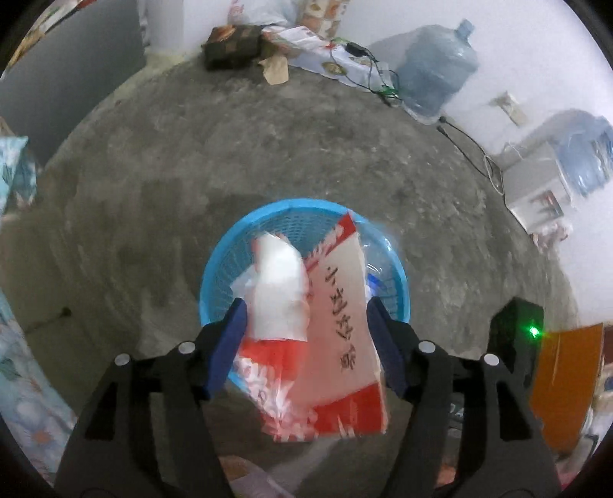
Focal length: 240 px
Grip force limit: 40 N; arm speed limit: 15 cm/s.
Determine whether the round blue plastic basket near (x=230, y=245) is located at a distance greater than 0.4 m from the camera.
nope
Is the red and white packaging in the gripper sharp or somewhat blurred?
Somewhat blurred
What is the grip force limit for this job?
40 N
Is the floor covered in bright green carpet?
No, it's bare grey floor.
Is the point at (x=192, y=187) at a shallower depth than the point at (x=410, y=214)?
yep
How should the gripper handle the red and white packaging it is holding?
Hold it gently but firmly so that it doesn't crumple or slip.
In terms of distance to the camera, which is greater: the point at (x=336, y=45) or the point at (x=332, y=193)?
the point at (x=336, y=45)
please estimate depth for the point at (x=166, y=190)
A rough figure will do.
0.45 m
